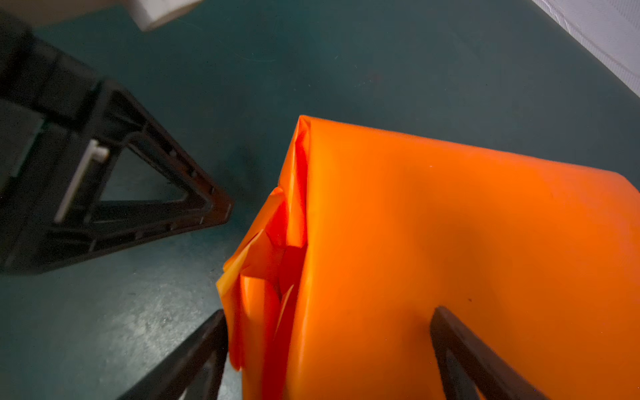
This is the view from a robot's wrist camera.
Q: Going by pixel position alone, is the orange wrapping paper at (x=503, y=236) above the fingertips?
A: yes
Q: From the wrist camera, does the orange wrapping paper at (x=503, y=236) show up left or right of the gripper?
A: right
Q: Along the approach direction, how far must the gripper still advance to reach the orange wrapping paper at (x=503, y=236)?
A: roughly 4.3 cm
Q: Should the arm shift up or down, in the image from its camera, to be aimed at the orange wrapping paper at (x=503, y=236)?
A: up
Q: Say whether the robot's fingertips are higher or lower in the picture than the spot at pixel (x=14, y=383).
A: higher
